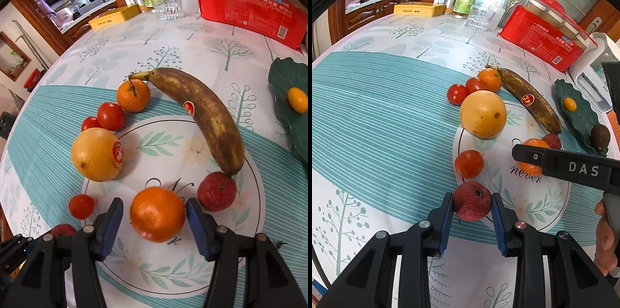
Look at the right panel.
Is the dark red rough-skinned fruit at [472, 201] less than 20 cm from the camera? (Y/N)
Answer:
Y
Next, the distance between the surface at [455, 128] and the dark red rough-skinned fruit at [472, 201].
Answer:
9.7 cm
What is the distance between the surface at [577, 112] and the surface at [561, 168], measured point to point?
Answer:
33.8 cm
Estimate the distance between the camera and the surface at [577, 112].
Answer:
29.5 cm
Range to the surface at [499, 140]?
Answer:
18.6 cm
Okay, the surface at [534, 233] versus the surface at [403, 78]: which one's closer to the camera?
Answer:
the surface at [534, 233]
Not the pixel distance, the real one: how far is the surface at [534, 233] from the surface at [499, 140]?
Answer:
13.7 cm
